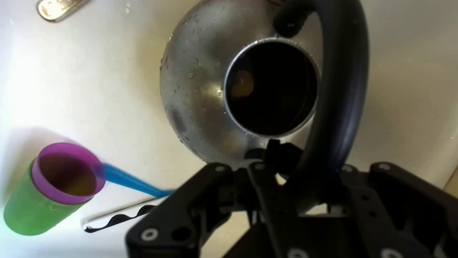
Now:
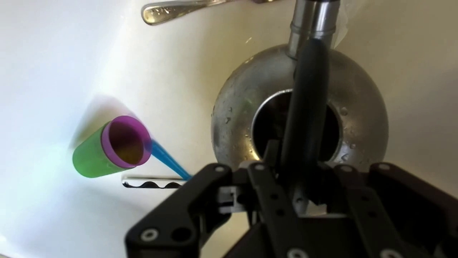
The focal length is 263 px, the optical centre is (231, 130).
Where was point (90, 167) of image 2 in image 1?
[34, 221]
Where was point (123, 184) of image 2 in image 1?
[85, 230]
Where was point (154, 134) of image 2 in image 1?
[104, 156]
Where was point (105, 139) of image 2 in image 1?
[38, 178]
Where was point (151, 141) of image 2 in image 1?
[102, 165]
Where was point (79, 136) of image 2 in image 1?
[6, 188]
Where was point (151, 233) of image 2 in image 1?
on the gripper
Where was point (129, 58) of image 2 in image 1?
[41, 71]
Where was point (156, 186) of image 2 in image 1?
[127, 217]
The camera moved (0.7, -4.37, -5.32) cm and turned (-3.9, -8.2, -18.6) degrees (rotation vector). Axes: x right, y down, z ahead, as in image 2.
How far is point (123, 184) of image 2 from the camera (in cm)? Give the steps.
Same point in image 1: (85, 230)
Lens distortion: small
Without the rotation = (85, 230) rotated by (3.9, 8.2, 18.6) degrees = (113, 163)
Disparity in y = 163 - 184 = -21 px
Pixels from centre = 163 - 130 = 33 px
Depth = (focal length · move down - pixels from centre · move ahead) / disparity = (263 · (-4.37) - 33 · (-5.32)) / (-21) = (-1149.31 - (-175.56)) / (-21) = -973.75 / (-21) = 46.4 cm
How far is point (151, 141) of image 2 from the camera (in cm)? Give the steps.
Same point in image 1: (102, 165)
Lens distortion: small
Without the rotation = (102, 165) rotated by (3.9, 8.2, 18.6) degrees = (144, 111)
Disparity in y = 111 - 141 = -30 px
Pixels from centre = 111 - 130 = -19 px
Depth = (focal length · move down - pixels from centre · move ahead) / disparity = (263 · (-4.37) - (-19) · (-5.32)) / (-30) = (-1149.31 - 101.08) / (-30) = -1250.39 / (-30) = 41.7 cm
